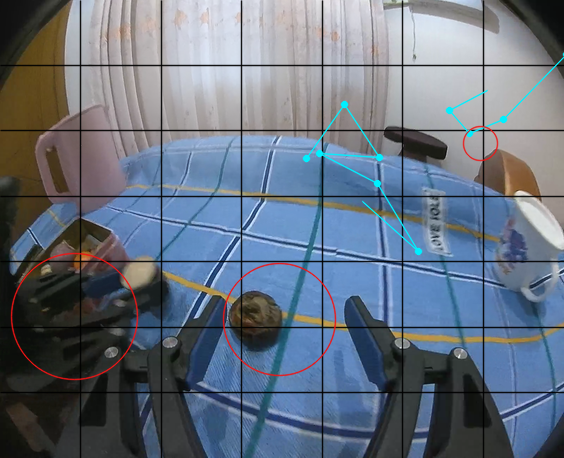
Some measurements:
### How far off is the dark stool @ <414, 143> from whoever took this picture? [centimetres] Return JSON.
{"answer_cm": 141.6}

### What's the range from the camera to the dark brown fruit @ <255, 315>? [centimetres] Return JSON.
{"answer_cm": 13.9}

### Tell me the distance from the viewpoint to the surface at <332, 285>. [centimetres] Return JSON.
{"answer_cm": 18.1}

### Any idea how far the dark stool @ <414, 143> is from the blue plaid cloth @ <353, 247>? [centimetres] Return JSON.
{"answer_cm": 177.3}

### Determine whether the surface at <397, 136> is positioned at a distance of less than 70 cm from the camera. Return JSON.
{"answer": false}

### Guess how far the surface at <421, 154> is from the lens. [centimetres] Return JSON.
{"answer_cm": 147.2}

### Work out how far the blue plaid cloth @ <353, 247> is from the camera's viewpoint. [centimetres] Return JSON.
{"answer_cm": 21.5}

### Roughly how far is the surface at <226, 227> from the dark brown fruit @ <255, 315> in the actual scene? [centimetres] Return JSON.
{"answer_cm": 13.5}

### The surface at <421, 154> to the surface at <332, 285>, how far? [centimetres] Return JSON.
{"answer_cm": 188.8}

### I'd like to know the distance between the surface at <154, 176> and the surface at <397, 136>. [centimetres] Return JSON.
{"answer_cm": 183.1}

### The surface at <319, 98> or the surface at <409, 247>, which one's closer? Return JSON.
{"answer": "surface at <409, 247>"}

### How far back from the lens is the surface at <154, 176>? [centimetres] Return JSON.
{"answer_cm": 35.4}

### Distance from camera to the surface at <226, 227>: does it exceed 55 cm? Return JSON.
{"answer": false}

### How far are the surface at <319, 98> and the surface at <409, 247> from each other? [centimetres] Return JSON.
{"answer_cm": 152.3}

